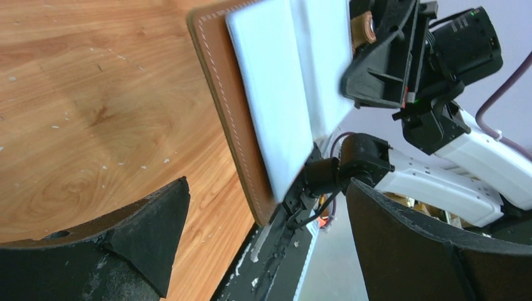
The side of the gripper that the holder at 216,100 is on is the left.
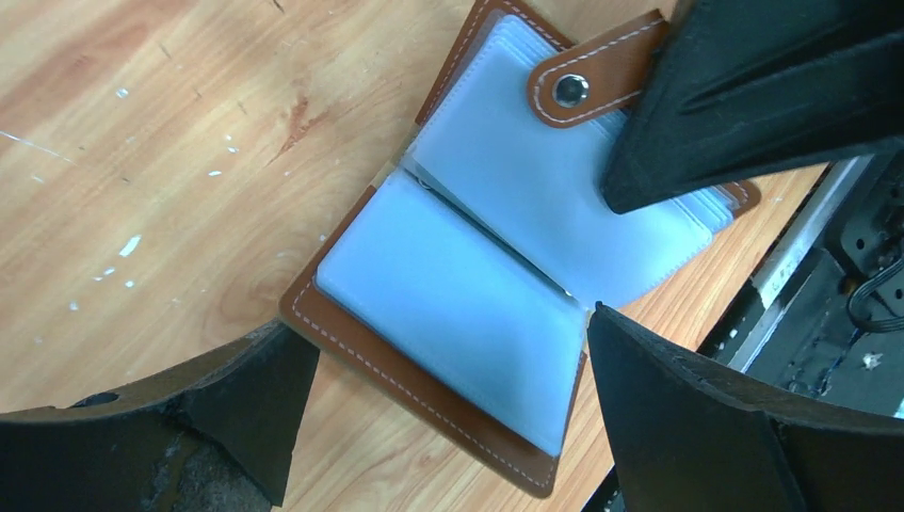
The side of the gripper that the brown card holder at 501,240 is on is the right.
